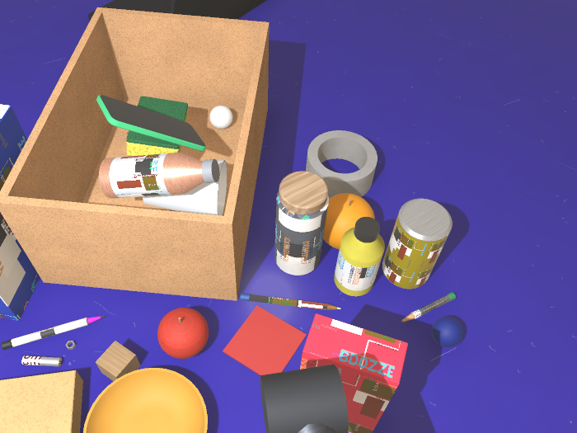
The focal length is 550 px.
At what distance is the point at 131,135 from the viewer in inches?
30.10

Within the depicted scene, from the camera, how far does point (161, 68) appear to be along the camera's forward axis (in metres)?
0.897

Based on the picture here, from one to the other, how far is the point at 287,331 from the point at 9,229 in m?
0.356

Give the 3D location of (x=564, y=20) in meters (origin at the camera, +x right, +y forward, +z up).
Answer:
(0.588, 1.169, 0.418)

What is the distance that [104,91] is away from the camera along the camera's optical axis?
2.823 ft

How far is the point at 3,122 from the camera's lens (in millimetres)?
607

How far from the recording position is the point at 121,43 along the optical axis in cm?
86.5

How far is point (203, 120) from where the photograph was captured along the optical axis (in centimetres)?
93.2

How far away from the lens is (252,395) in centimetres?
65.2

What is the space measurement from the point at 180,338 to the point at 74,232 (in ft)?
0.565

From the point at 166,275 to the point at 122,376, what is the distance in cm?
13.1

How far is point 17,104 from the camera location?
3.085 ft

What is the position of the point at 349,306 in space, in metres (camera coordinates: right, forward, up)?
(0.082, 0.730, -0.120)

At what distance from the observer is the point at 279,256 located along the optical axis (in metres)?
0.737

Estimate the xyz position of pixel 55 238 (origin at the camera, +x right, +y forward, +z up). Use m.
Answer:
(-0.274, 0.646, -0.026)

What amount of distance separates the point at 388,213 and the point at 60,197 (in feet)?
1.532

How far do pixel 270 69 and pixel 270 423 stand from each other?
0.771m
